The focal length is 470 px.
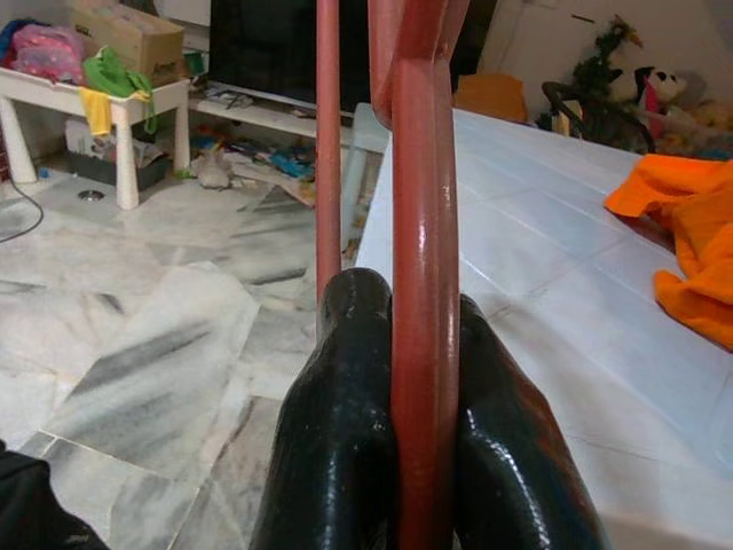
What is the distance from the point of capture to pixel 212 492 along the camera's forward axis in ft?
2.742

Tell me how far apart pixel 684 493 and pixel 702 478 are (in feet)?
0.050

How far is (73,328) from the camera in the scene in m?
1.066

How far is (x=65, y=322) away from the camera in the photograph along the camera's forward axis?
42.42 inches

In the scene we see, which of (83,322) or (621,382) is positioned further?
(83,322)

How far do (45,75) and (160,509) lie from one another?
1.267m

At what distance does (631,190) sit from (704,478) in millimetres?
336

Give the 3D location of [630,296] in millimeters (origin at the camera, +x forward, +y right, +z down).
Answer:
(306, 170, 13)

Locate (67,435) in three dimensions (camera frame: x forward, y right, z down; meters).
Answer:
(0.862, -0.566, 0.295)

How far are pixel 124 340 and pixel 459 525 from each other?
3.822 feet

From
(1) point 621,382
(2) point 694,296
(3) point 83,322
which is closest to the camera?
(1) point 621,382

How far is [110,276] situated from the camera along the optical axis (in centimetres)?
123.3

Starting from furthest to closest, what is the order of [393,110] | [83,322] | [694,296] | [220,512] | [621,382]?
[83,322], [220,512], [694,296], [621,382], [393,110]

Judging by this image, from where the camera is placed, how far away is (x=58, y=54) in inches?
51.61

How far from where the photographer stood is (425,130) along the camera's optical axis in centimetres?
6.8

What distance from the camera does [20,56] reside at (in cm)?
132.9

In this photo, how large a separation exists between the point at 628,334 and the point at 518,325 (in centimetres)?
7.1

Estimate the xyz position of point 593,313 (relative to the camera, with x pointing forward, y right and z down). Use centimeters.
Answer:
(27.2, 12.9, 2.1)

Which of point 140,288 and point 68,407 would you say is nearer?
point 68,407

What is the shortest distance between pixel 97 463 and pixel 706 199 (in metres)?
0.969

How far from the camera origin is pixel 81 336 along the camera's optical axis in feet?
3.450

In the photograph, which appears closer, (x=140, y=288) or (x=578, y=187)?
(x=578, y=187)

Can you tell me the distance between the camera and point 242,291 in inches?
51.18
